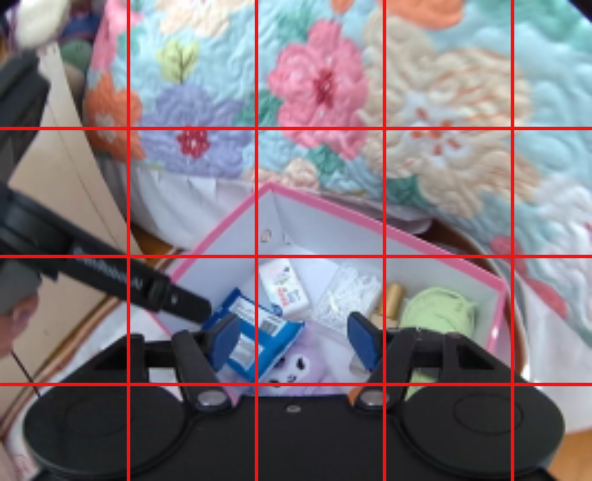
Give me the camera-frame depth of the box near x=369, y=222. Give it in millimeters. Around 261 mm.
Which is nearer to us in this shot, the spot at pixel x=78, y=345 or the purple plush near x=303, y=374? The purple plush near x=303, y=374.
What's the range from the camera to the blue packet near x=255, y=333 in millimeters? About 273 mm.
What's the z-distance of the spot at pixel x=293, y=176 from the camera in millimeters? Its depth is about 329 mm.
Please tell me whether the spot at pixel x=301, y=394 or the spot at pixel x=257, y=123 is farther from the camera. That would be the spot at pixel x=257, y=123.
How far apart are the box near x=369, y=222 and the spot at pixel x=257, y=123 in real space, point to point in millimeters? About 180 mm.
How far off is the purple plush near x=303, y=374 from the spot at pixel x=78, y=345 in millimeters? roughly 351 mm
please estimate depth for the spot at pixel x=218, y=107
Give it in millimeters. About 291 mm.
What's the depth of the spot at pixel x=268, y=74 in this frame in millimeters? I'd estimate 273 mm.
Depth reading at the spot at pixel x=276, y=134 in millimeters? The camera is 311 mm from the spot at pixel x=276, y=134.
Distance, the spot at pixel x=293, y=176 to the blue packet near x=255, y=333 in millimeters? It comes to 189 mm.
